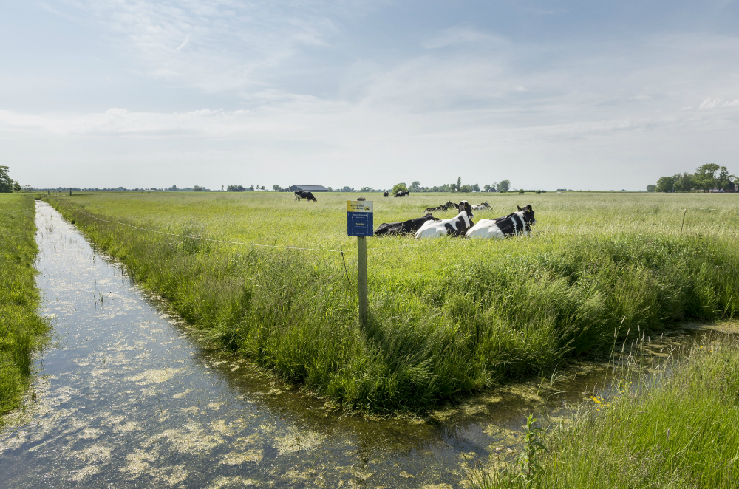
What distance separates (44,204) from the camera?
5666cm

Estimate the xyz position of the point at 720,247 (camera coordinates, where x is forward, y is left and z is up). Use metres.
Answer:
(9.09, -7.99, -0.08)

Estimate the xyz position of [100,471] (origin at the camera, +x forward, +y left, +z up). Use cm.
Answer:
(355, 239, -202)

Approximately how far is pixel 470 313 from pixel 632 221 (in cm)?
1089

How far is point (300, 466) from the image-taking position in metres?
3.60

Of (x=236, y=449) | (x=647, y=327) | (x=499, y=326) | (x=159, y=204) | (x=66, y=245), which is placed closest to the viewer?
(x=236, y=449)

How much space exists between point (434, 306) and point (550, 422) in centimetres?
227

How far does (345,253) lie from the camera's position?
945 centimetres

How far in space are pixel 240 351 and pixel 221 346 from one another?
48cm

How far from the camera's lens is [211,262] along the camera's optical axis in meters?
9.20

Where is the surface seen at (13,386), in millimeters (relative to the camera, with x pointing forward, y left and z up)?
(4793, 4266, -1706)

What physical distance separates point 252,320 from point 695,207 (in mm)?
28991

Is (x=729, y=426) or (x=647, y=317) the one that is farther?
(x=647, y=317)

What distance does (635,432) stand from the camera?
10.5 ft

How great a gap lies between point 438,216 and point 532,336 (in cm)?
1359

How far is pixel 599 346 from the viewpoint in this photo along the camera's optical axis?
6250 mm

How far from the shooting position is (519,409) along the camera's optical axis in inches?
179

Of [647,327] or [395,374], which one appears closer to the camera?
[395,374]

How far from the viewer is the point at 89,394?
16.1 feet

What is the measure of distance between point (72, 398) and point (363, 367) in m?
3.53

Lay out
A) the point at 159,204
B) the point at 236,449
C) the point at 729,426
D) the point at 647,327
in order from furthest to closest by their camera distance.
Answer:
1. the point at 159,204
2. the point at 647,327
3. the point at 236,449
4. the point at 729,426

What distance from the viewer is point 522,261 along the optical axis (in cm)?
752

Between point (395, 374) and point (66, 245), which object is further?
point (66, 245)
